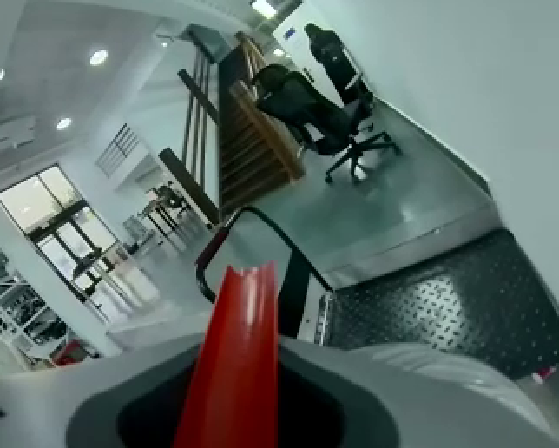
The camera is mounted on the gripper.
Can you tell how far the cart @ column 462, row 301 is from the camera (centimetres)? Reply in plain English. It's 92 centimeters away.
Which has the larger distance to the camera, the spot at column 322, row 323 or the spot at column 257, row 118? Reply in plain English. The spot at column 257, row 118 lies farther out.
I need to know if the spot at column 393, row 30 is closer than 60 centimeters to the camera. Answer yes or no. no
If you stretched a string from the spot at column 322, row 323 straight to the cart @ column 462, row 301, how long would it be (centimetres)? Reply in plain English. Looks like 61 centimeters.
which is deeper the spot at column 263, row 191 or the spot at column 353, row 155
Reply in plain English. The spot at column 263, row 191, by depth.
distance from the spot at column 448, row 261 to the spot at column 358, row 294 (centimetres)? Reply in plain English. It comes to 45 centimeters.
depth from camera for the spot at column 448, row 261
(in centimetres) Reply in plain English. It's 110 centimeters away.
